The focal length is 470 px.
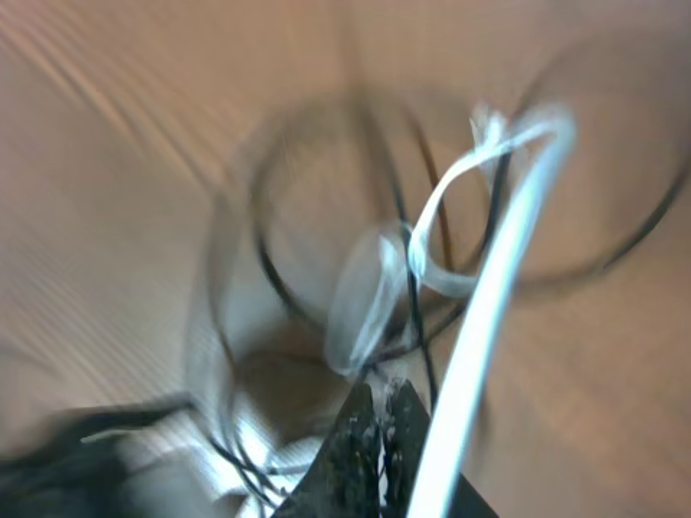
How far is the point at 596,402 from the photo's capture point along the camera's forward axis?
27.8 centimetres

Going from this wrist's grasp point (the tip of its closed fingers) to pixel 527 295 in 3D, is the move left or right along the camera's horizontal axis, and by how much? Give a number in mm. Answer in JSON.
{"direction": "right", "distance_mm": 110}

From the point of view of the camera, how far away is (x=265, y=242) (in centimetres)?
32.5

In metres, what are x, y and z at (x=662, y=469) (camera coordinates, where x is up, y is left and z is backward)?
(-0.127, -0.191, -0.270)

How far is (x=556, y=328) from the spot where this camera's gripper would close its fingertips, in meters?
0.228

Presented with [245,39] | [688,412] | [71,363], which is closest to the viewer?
[688,412]

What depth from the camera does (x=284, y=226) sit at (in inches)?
12.68

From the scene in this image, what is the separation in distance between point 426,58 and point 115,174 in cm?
23.7

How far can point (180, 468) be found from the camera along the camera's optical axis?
33.5cm

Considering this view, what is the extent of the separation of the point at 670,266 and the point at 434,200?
0.148 meters

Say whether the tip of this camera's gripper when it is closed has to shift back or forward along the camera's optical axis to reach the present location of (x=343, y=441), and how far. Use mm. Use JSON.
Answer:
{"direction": "back", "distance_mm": 24}

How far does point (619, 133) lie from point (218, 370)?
12.01 inches

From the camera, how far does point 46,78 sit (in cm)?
36.4

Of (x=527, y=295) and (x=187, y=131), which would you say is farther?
(x=187, y=131)

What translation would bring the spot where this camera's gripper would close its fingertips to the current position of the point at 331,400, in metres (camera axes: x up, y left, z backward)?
(-0.060, 0.013, -0.218)

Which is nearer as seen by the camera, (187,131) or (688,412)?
(688,412)

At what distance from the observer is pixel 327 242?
316mm

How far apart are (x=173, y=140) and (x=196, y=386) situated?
0.578 feet

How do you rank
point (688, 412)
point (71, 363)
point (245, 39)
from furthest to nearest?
point (71, 363)
point (245, 39)
point (688, 412)

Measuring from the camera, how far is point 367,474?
0.062 meters

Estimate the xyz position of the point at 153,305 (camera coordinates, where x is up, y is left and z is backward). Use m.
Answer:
(-0.033, 0.137, -0.342)

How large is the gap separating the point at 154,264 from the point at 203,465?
14.6 cm

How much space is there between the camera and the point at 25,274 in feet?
1.195

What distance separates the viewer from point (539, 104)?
28.8cm

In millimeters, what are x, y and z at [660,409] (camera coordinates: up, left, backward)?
(-91, -190, -270)

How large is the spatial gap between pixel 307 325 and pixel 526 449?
16.0cm
